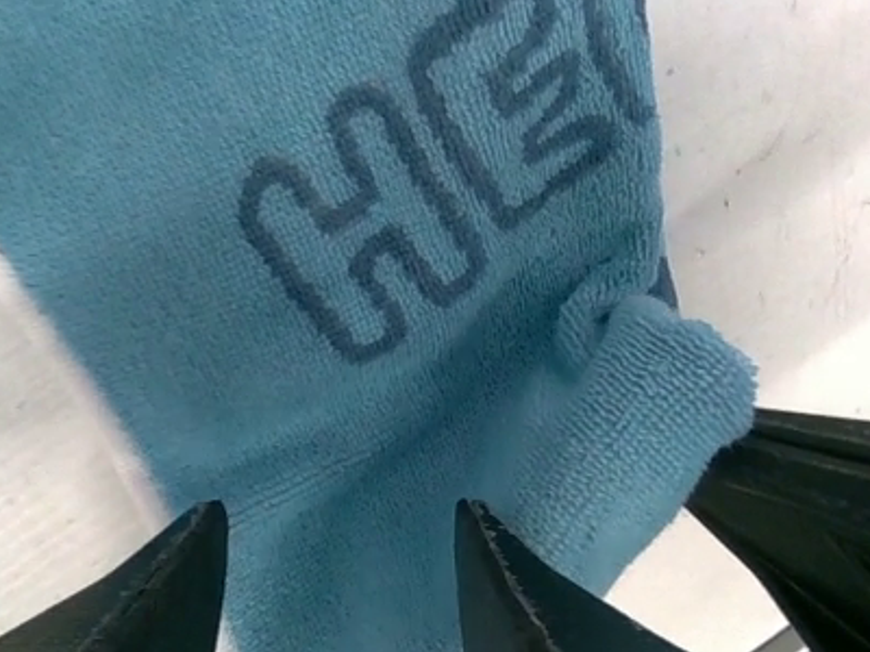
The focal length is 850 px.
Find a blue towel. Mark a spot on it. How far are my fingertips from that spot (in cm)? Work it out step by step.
Where the fingertips would meet: at (343, 508), depth ≈ 14.8 cm
Blue towel: at (292, 111), depth ≈ 14.6 cm
Ahead = object depth - fingertip depth = 14.6 - 14.8 = -0.2 cm
Right of the fingertips ≈ -0.9 cm
Down from the fingertips ≈ -6.9 cm
Total distance = √(ahead² + right² + down²) = √((-0.2)² + (-0.9)² + (-6.9)²) = 7.0 cm
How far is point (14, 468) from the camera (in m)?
0.172
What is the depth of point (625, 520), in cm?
15.0
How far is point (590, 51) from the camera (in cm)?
15.8
